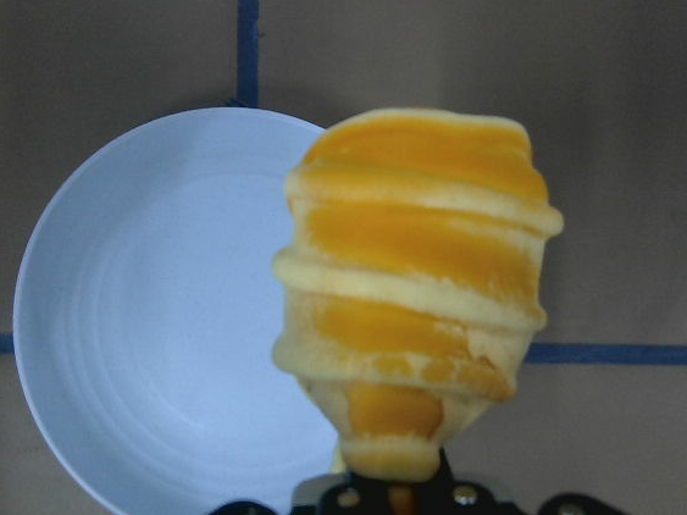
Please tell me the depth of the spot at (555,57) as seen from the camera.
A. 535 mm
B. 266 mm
B. 266 mm
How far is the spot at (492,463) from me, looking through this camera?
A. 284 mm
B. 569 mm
A. 284 mm
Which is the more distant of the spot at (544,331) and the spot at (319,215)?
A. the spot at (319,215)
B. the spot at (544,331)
B. the spot at (544,331)
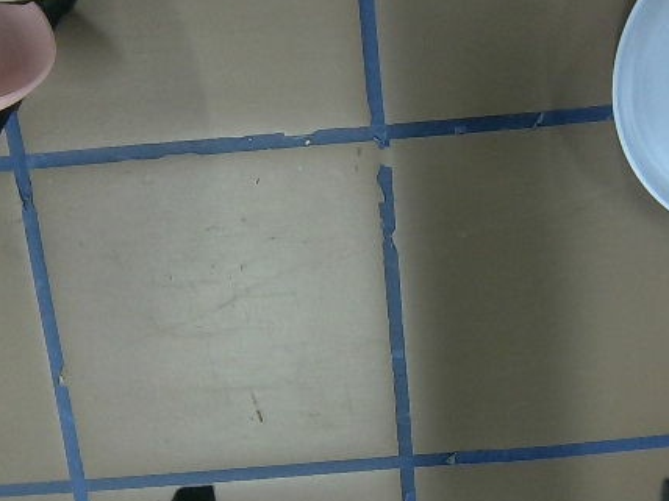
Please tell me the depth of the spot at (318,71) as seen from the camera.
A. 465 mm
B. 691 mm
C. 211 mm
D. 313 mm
A. 465 mm
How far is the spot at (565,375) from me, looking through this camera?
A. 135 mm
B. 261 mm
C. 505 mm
C. 505 mm
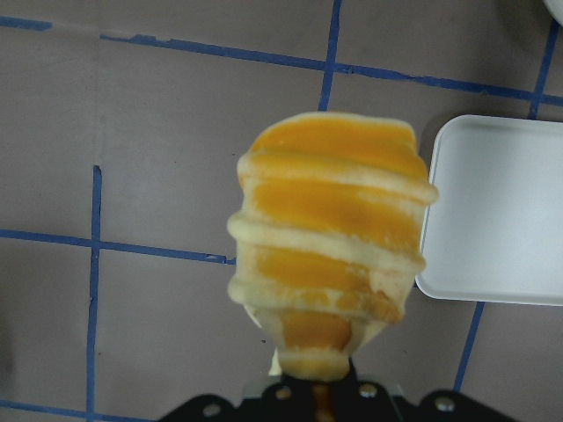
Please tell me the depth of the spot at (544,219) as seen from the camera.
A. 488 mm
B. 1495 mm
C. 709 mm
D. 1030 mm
A. 488 mm
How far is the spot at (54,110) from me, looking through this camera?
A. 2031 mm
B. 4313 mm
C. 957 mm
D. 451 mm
D. 451 mm
